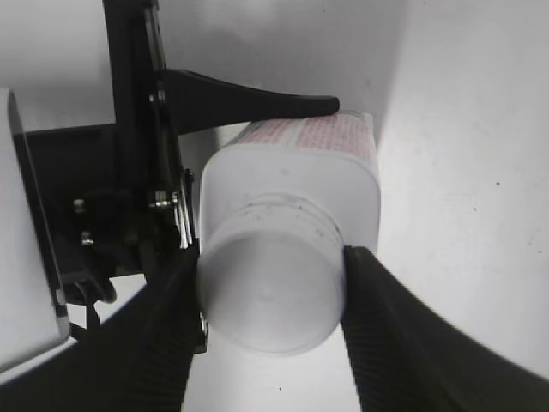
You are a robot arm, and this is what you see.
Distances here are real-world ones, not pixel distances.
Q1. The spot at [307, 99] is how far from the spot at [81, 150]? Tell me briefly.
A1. Close to 3.5 inches.

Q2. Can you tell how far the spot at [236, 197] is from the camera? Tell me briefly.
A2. About 4.9 inches from the camera.

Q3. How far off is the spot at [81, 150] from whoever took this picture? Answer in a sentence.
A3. Its depth is about 6.2 inches.

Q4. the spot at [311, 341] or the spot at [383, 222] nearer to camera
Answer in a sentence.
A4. That's the spot at [311, 341].

